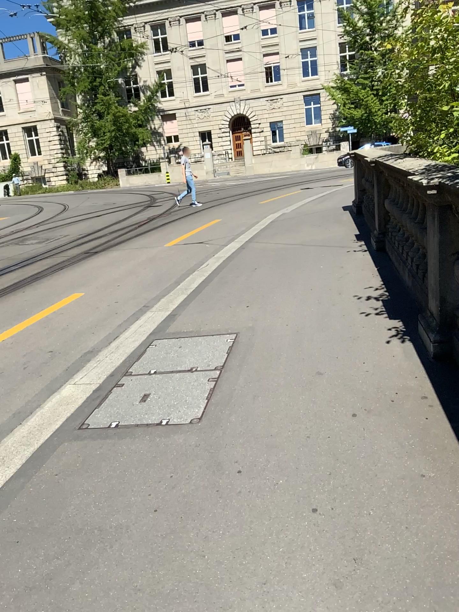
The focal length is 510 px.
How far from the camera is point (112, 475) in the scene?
7.79ft

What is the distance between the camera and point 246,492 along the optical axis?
2119 millimetres

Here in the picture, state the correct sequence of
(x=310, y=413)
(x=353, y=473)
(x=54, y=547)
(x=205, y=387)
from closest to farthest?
(x=54, y=547), (x=353, y=473), (x=310, y=413), (x=205, y=387)

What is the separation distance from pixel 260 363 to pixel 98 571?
1.78 m

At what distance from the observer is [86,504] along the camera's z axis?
2.19 meters

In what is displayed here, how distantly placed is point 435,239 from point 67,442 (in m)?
2.42

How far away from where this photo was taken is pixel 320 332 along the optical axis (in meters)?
3.73

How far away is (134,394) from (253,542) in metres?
1.58

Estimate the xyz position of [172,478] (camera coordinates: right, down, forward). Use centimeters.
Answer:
(-26, 78, 229)

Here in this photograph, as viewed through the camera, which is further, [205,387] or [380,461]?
[205,387]

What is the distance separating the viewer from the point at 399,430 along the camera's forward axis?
7.87 ft

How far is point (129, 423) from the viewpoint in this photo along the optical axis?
2.87m

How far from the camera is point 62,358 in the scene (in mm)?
4184

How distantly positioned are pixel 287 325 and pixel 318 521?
7.09 feet

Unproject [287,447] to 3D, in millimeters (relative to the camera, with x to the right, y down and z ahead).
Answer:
(264, 668, 2393)

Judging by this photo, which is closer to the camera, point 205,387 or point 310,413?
point 310,413

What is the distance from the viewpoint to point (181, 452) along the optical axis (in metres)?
2.49

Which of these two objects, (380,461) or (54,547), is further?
(380,461)

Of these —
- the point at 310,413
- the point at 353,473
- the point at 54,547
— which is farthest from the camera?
the point at 310,413

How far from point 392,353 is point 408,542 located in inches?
63.5

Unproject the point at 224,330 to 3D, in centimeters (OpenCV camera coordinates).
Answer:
(-5, 20, 407)

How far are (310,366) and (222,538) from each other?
1.51 m

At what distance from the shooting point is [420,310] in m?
3.74
